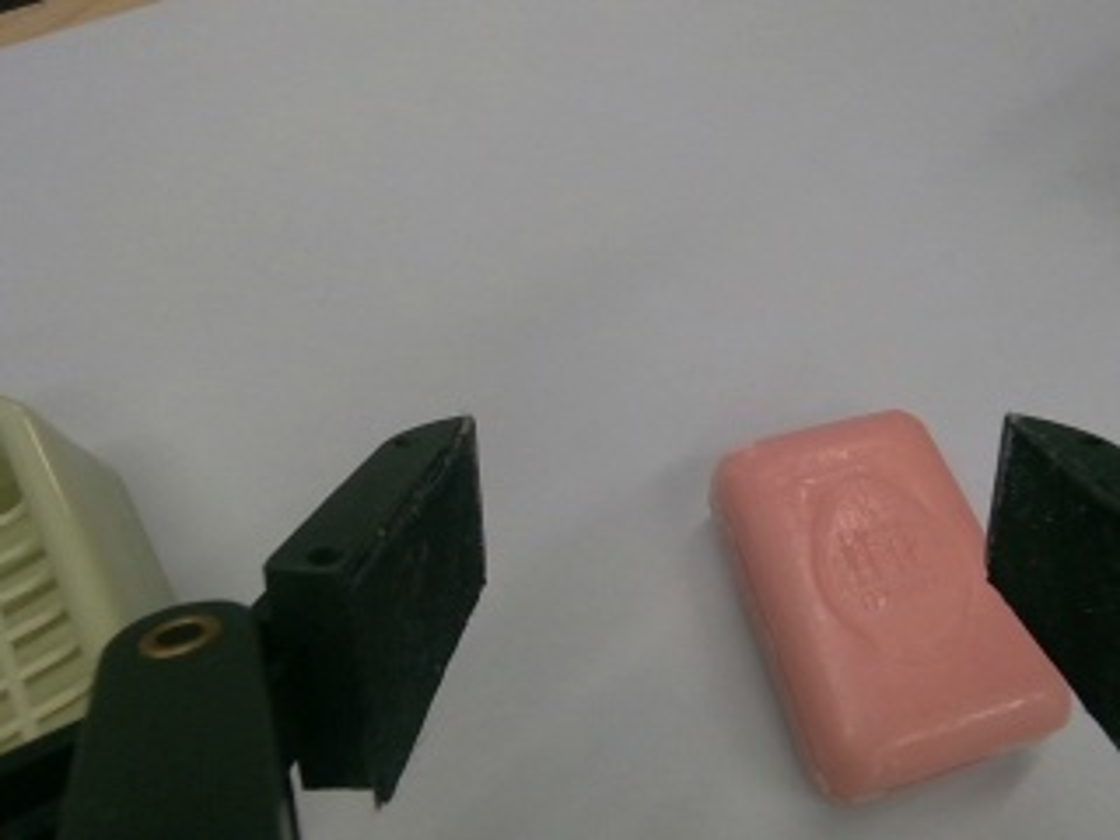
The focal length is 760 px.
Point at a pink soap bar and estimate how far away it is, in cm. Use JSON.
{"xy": [918, 680], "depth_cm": 14.6}
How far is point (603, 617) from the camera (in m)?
0.178
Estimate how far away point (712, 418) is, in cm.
20.9
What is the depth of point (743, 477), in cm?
17.0
